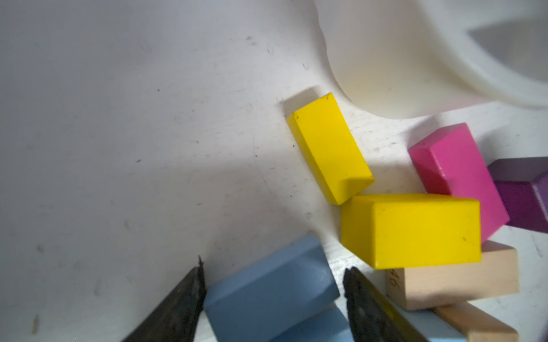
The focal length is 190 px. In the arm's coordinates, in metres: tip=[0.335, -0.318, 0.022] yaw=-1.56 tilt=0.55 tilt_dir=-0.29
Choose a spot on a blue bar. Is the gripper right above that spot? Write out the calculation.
Blue bar: at (269, 290)
Spot straight below the gripper: (272, 275)
Offset right in the picture ~ -0.002 m
Offset up in the picture ~ -0.004 m
Picture right, in the arm's axes = (cos(yaw), sin(yaw)) = (cos(-1.56), sin(-1.56)) = (0.011, -1.000)
Picture up, in the arm's axes = (-sin(yaw), cos(yaw)) = (1.000, 0.011)
Move = offset right * picture right + offset up * picture up = -0.002 * (0.011, -1.000) + (-0.004) * (1.000, 0.011) = (-0.004, 0.002) m
New position = tip + move = (0.335, -0.318) + (-0.004, 0.002) = (0.331, -0.316) m
Length of the move = sqrt((-0.004)**2 + 0.002**2) = 0.004 m
Lined up (within 0.02 m)? 0.004 < 0.02, so yes
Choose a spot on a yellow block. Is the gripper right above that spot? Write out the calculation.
Yellow block: at (411, 230)
Spot straight below the gripper: (272, 275)
Offset right in the picture ~ 0.060 m
Offset up in the picture ~ 0.023 m
Picture right, in the arm's axes = (cos(yaw), sin(yaw)) = (cos(-1.56), sin(-1.56)) = (0.011, -1.000)
Picture up, in the arm's axes = (-sin(yaw), cos(yaw)) = (1.000, 0.011)
Move = offset right * picture right + offset up * picture up = 0.060 * (0.011, -1.000) + 0.023 * (1.000, 0.011) = (0.024, -0.060) m
New position = tip + move = (0.335, -0.318) + (0.024, -0.060) = (0.359, -0.378) m
Length of the move = sqrt(0.024**2 + (-0.060)**2) = 0.065 m
Lined up (within 0.02 m)? 0.065 >= 0.02, so no
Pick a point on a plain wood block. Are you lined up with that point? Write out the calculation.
Plain wood block: at (456, 275)
Spot straight below the gripper: (272, 275)
Offset right in the picture ~ 0.100 m
Offset up in the picture ~ -0.005 m
Picture right, in the arm's axes = (cos(yaw), sin(yaw)) = (cos(-1.56), sin(-1.56)) = (0.011, -1.000)
Picture up, in the arm's axes = (-sin(yaw), cos(yaw)) = (1.000, 0.011)
Move = offset right * picture right + offset up * picture up = 0.100 * (0.011, -1.000) + (-0.005) * (1.000, 0.011) = (-0.004, -0.100) m
New position = tip + move = (0.335, -0.318) + (-0.004, -0.100) = (0.331, -0.418) m
Length of the move = sqrt((-0.004)**2 + (-0.100)**2) = 0.100 m
Lined up (within 0.02 m)? 0.100 >= 0.02, so no
